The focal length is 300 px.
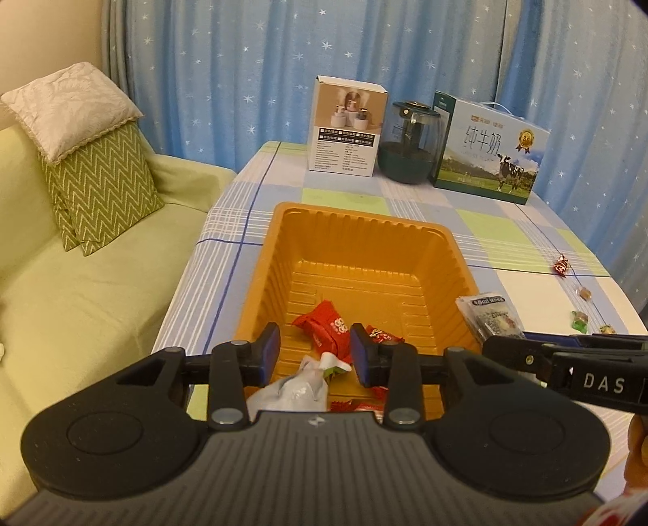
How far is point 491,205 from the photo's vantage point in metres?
0.584

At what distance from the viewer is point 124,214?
881 mm

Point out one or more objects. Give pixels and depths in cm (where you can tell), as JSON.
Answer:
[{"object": "orange plastic tray", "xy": [357, 215], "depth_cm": 34.8}, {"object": "white-silver packet", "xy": [296, 384]}]

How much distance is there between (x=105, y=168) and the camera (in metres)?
0.789

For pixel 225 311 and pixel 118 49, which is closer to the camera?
pixel 225 311

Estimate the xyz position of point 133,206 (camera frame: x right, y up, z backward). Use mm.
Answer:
(-639, 172, -911)

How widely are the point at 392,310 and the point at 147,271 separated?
0.729 m

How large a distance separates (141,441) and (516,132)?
0.742 meters

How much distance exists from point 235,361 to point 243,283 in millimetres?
250

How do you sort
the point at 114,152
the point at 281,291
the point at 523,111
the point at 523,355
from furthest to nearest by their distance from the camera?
the point at 114,152 → the point at 523,111 → the point at 281,291 → the point at 523,355

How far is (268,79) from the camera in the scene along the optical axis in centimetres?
86.1

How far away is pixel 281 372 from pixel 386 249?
193mm

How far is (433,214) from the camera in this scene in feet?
1.677

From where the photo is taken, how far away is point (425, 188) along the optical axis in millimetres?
599

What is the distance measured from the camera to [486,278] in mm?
385

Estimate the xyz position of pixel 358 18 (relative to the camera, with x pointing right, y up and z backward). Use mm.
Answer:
(119, 681, -663)

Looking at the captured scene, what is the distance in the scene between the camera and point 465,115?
515 millimetres

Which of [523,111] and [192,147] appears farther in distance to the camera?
[192,147]
